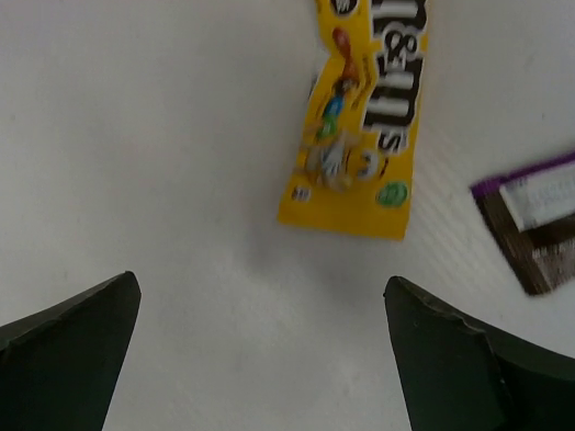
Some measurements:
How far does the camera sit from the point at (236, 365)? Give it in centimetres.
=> 23.7 cm.
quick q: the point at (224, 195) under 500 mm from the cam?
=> Yes.
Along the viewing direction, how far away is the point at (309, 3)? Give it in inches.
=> 8.4 in.
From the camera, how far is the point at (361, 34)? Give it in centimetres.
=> 18.5 cm.
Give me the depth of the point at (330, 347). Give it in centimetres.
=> 22.9 cm.
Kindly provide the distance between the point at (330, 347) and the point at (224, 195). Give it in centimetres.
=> 9.9 cm.
